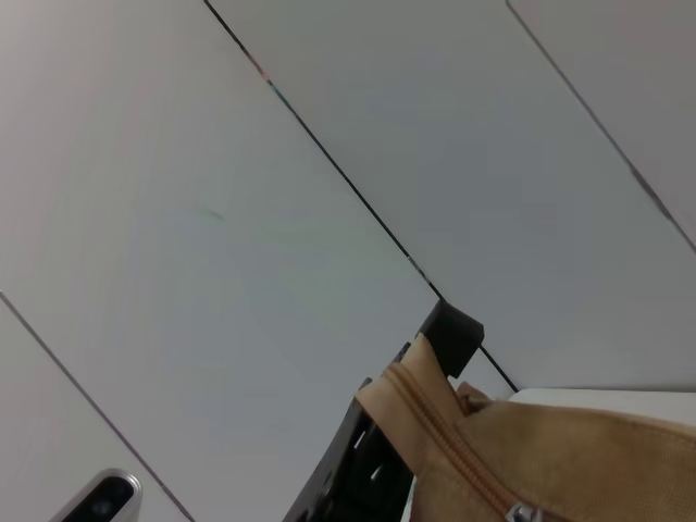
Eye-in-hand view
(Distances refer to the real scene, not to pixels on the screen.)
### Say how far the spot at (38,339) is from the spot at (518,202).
526 mm

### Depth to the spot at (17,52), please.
761 mm

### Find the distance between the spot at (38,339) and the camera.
723 mm

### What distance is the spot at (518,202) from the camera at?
610 mm

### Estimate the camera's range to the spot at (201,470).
743 mm

